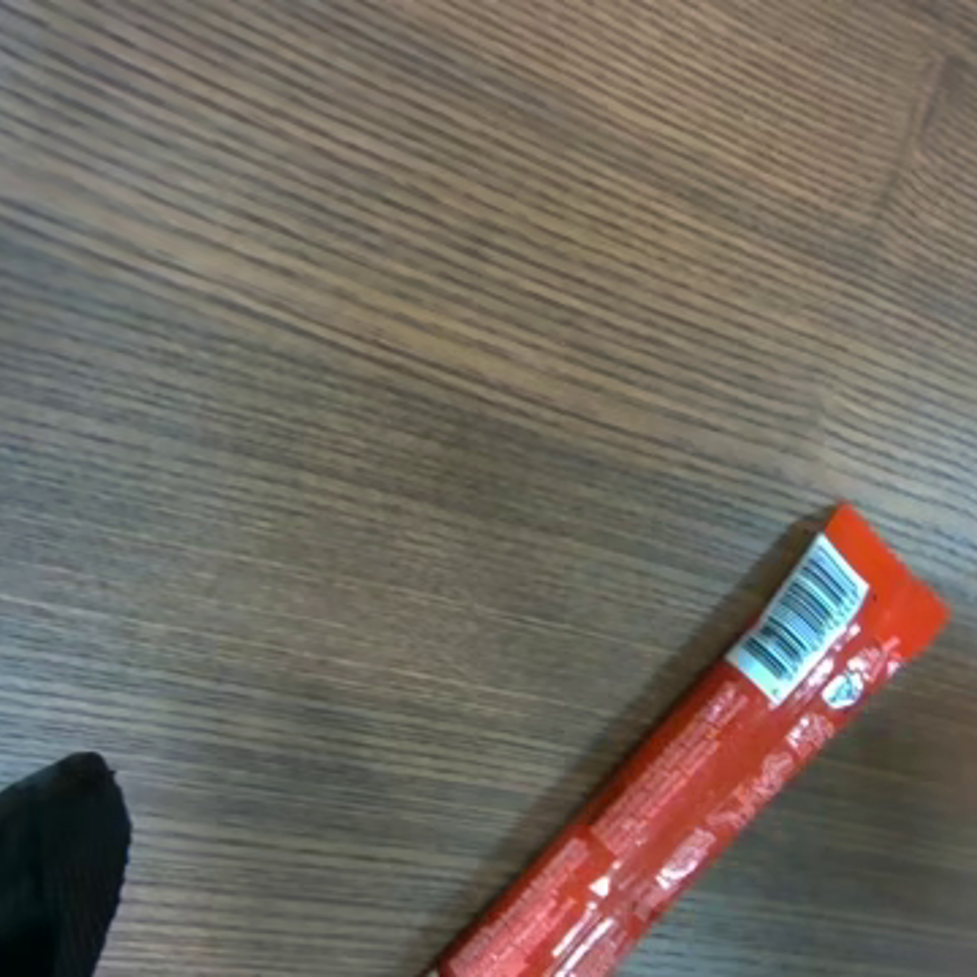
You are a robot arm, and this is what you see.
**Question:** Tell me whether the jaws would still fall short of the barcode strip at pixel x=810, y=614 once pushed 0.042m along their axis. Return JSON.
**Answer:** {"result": true}

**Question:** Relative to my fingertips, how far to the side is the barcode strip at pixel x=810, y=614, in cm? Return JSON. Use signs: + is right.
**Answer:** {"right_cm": 5.0}

